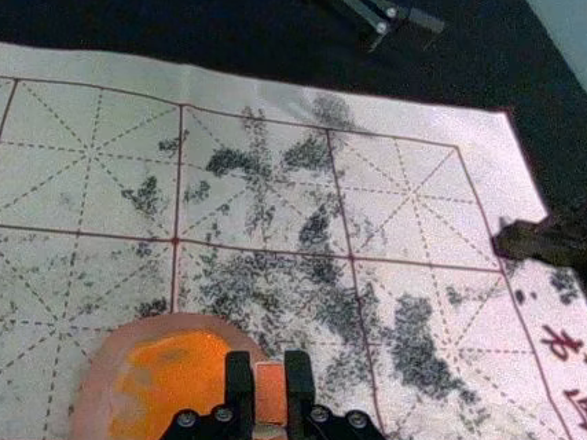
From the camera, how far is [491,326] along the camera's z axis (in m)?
0.31

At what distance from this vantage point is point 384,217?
1.091 feet

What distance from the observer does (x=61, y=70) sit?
0.32 meters

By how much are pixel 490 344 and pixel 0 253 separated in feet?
0.84

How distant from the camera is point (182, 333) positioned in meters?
0.24

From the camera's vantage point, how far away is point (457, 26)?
48.9 centimetres

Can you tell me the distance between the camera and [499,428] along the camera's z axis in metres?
0.28

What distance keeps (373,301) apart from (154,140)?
0.15 m

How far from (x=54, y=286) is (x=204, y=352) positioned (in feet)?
0.26

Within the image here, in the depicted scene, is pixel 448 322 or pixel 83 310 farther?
pixel 448 322

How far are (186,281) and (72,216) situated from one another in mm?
68

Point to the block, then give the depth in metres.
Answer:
(270, 393), 0.160 metres

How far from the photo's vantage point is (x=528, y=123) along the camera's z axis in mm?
433

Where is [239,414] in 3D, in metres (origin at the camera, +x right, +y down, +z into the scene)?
(-0.015, 0.052, 0.148)

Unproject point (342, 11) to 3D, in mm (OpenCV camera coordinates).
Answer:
(24, -101, 260)

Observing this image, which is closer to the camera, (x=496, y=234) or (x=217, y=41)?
(x=496, y=234)

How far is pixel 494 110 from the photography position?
0.43 m

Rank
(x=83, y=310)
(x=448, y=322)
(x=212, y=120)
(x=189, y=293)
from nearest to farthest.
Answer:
(x=83, y=310)
(x=189, y=293)
(x=448, y=322)
(x=212, y=120)
